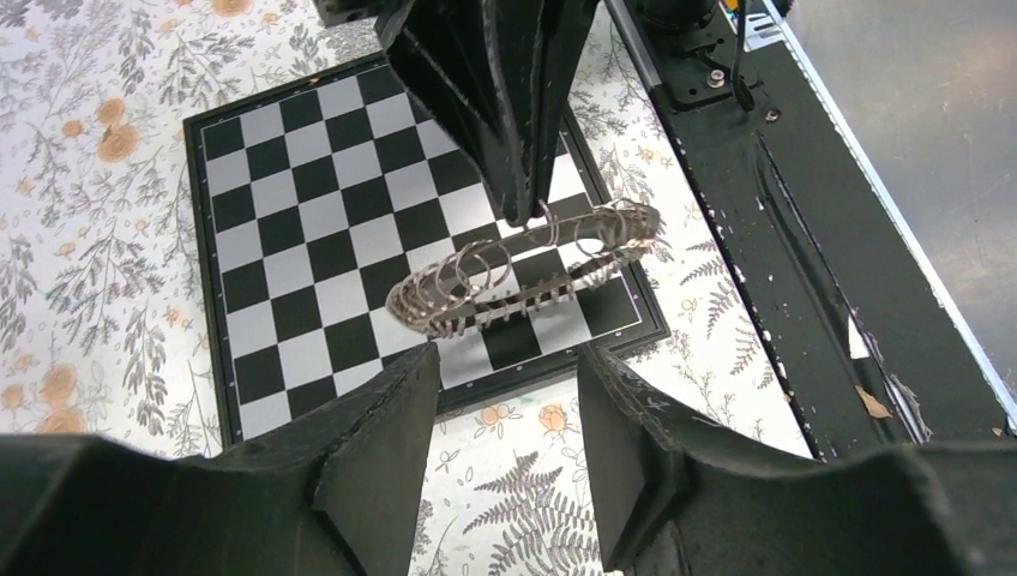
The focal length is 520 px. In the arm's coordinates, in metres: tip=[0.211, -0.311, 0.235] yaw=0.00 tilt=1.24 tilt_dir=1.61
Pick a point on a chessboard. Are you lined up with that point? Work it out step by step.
Chessboard: at (341, 195)
Going straight down, the gripper lands at: (548, 433)
Gap right in the picture ≈ -0.157 m
Gap up in the picture ≈ 0.181 m
Picture right, in the arm's axes = (cos(yaw), sin(yaw)) = (cos(0.00), sin(0.00)) = (1.000, 0.000)
Picture up, in the arm's axes = (-sin(yaw), cos(yaw)) = (0.000, 1.000)
Move = gap right * picture right + gap up * picture up = -0.157 * (1.000, 0.000) + 0.181 * (0.000, 1.000) = (-0.157, 0.181) m
New position = tip + move = (0.211, -0.311) + (-0.157, 0.181) = (0.054, -0.130) m
Distance to move = sqrt((-0.157)^2 + 0.181^2) = 0.240 m
Lined up (within 0.02 m)? 0.240 >= 0.02, so no
